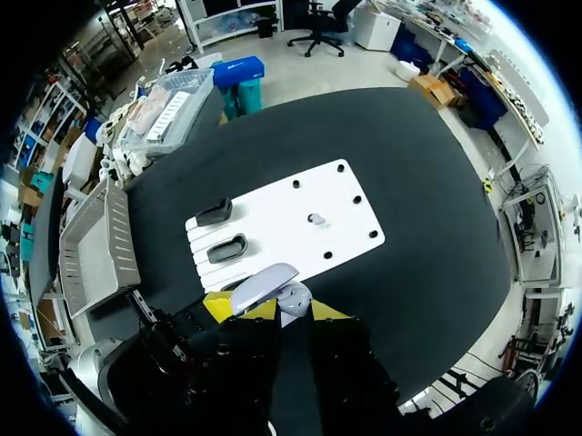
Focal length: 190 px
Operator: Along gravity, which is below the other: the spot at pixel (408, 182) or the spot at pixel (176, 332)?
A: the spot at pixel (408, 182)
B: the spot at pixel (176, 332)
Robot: A
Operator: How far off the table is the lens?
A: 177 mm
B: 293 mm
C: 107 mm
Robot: B
